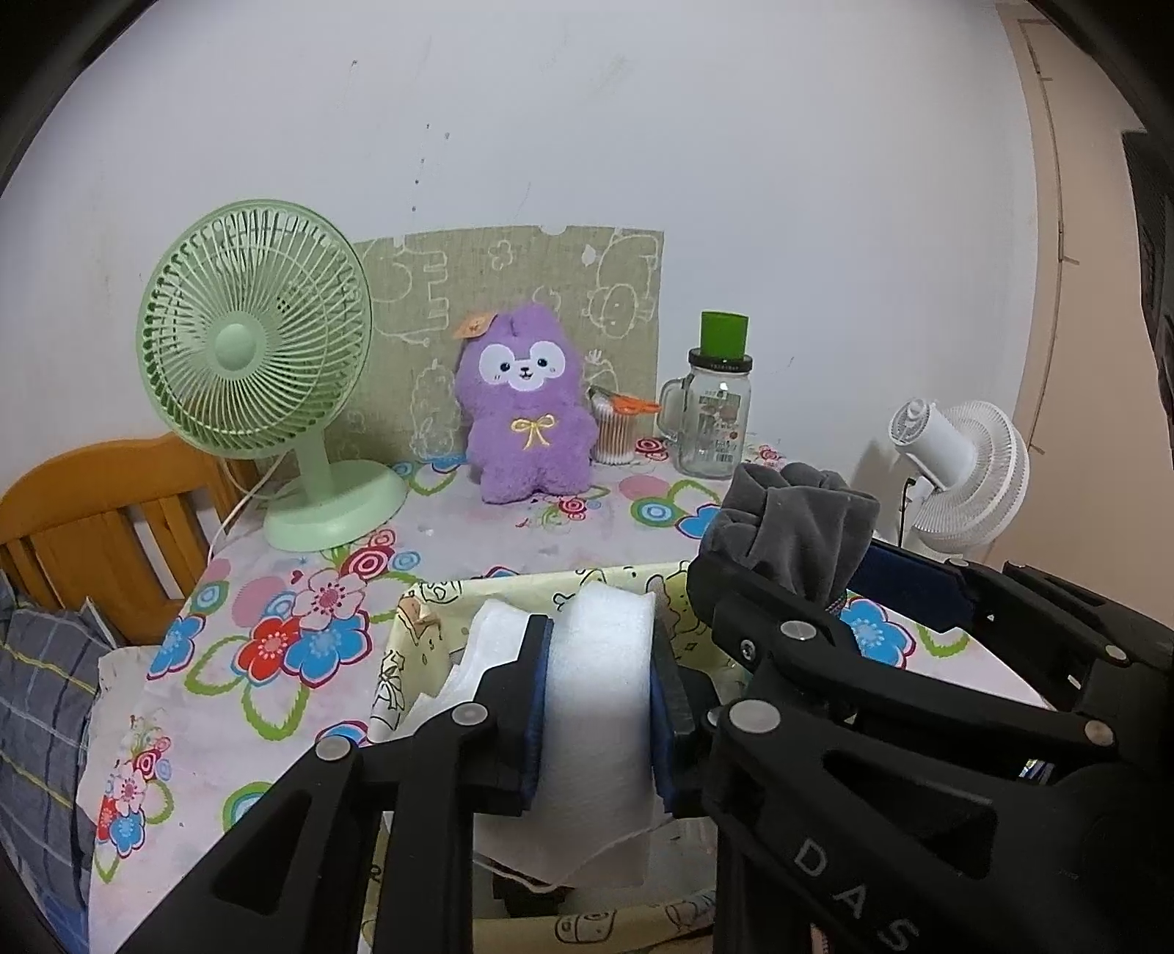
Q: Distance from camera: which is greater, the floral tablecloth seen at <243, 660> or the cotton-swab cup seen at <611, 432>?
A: the cotton-swab cup
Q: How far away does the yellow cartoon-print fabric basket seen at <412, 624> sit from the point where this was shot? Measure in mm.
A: approximately 182 millimeters
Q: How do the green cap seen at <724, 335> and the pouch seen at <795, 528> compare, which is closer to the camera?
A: the pouch
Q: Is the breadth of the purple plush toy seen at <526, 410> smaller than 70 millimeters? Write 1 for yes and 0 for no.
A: 0
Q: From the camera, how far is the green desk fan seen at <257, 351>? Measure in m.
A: approximately 0.245 meters
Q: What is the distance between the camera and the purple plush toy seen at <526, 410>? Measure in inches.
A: approximately 17.1 inches
